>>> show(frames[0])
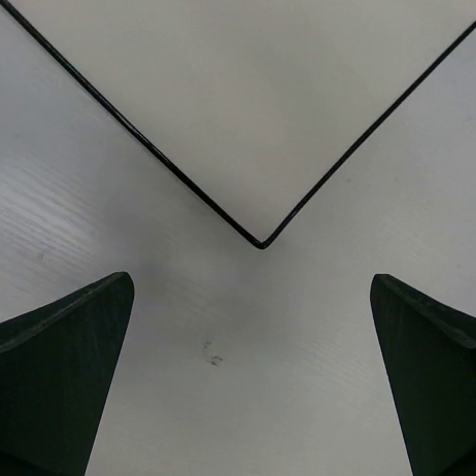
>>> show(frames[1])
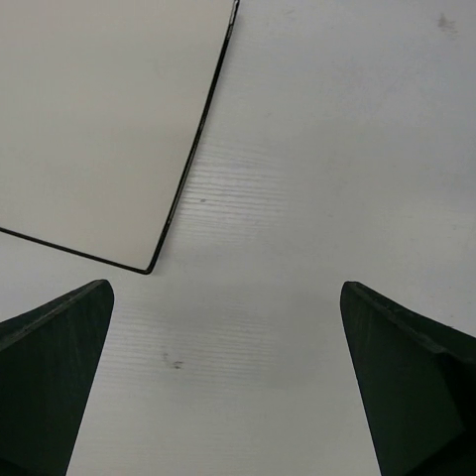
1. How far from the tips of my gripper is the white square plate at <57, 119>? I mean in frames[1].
The gap is 22.1 centimetres.
